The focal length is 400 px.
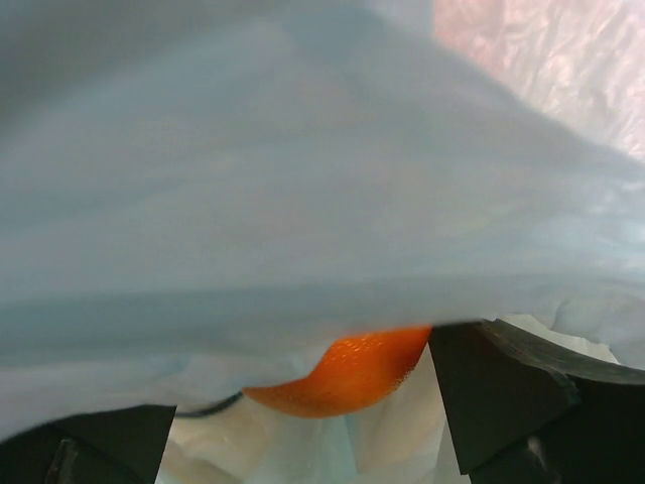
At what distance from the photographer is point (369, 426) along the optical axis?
0.562ft

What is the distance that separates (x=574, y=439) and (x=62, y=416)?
8.7cm

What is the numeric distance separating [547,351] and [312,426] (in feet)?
0.365

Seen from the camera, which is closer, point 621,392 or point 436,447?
point 621,392

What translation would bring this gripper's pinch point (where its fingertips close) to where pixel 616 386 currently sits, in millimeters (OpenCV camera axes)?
(45, 0, -95)

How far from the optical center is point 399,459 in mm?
174

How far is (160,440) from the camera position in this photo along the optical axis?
4.44 inches

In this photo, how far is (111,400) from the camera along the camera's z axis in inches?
3.47

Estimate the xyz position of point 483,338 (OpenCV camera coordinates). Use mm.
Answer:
(38, 22, 94)

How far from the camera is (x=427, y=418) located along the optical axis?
175 millimetres

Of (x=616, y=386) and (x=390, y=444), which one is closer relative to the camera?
(x=616, y=386)

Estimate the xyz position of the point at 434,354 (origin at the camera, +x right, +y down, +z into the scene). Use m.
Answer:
(0.037, 0.037, 0.134)

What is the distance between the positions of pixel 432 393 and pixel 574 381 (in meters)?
0.120

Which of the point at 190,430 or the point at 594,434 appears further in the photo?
the point at 190,430

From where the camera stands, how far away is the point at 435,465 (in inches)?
6.94

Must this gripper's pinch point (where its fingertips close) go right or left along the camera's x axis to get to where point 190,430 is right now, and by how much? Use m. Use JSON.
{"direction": "left", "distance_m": 0.049}

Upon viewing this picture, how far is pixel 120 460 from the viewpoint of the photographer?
9.1cm

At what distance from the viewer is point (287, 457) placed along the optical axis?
0.547ft

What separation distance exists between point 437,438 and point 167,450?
0.115 m

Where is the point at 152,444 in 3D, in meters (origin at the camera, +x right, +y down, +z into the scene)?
(-0.047, 0.054, 0.108)

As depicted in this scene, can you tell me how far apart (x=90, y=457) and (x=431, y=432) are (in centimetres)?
14.1

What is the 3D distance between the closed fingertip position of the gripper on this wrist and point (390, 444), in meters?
0.080

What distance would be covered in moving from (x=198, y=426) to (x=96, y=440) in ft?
0.283

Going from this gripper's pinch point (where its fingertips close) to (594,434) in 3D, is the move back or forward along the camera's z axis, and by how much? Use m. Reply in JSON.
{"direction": "back", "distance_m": 0.093}

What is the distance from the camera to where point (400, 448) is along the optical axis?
0.174m
